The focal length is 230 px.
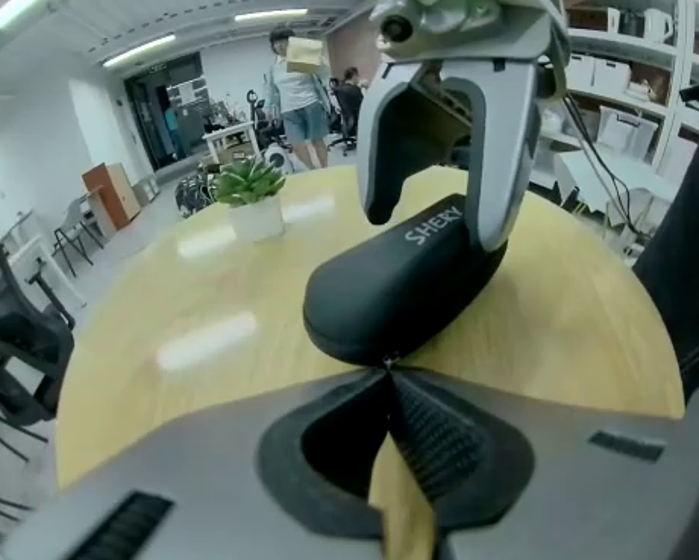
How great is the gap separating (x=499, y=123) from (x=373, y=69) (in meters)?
4.938

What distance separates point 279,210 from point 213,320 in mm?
125

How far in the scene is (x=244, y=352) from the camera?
148 mm

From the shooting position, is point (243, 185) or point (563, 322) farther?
point (243, 185)

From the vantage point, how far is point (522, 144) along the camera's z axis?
2.59 inches

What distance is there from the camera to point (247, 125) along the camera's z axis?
2229 millimetres

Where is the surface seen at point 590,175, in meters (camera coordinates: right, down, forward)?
(0.858, -0.362, 0.496)

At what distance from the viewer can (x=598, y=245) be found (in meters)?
0.152

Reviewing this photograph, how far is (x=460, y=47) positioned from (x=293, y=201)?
283mm

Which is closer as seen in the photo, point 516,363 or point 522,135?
point 522,135

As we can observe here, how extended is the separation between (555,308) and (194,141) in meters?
6.265

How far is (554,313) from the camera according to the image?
12.0 centimetres

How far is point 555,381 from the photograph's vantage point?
0.300 feet

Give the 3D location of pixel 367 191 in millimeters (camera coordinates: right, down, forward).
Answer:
(11, -57, 142)

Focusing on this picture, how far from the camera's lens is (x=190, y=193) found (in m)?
1.863

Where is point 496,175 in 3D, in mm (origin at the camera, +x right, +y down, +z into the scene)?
(61, -43, 77)

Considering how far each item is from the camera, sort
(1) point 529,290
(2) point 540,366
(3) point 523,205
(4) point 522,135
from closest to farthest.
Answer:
(4) point 522,135 → (2) point 540,366 → (1) point 529,290 → (3) point 523,205

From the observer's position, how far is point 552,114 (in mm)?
1056

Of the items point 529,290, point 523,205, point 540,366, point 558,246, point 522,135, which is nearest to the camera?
point 522,135

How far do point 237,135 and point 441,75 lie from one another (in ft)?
11.394

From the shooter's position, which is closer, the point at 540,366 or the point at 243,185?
the point at 540,366

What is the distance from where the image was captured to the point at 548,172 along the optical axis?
142.2 centimetres

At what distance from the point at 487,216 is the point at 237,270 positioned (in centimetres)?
21.3
